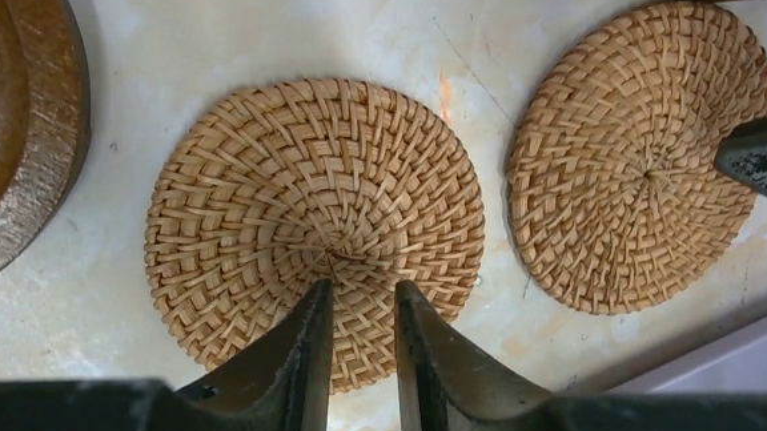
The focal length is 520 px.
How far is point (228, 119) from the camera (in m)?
0.13
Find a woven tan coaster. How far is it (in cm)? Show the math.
Pixel: (625, 212)
Edge pixels: (600, 313), (673, 2)
Apparent size = √((673 − 600)² + (313 − 2)²) = 319 px
Actual size ≈ 10.5 cm
Depth = focal length × actual size ÷ apparent size = 520 × 10.5 ÷ 319 = 17.1 cm
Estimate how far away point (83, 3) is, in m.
0.12
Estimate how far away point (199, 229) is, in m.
0.14
